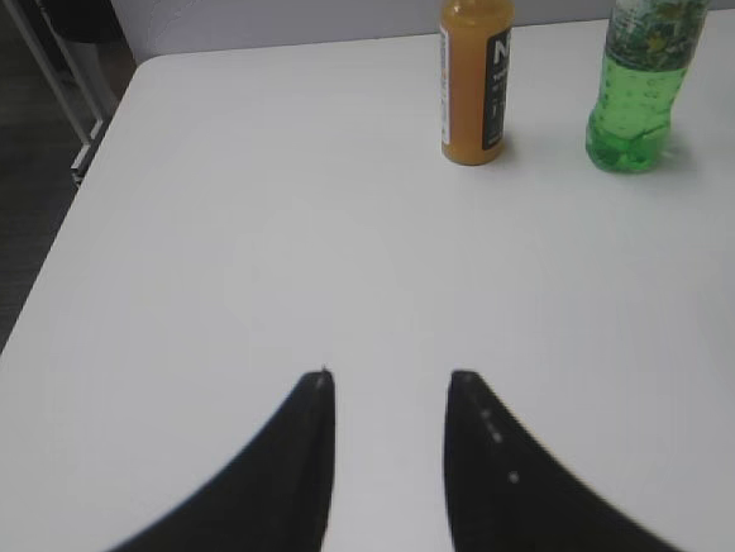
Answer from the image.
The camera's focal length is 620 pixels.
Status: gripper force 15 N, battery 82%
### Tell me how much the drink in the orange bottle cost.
Can't tell from the photo

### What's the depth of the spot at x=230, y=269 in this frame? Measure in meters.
Approximately 0.436 metres.

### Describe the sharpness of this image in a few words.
Slightly soft, low resolution

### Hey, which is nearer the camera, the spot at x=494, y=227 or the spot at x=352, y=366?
The spot at x=352, y=366 is nearer.

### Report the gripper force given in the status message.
15 N

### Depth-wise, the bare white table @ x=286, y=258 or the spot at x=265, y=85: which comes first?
The bare white table @ x=286, y=258, I think.

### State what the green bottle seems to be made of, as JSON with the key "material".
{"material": "plastic"}

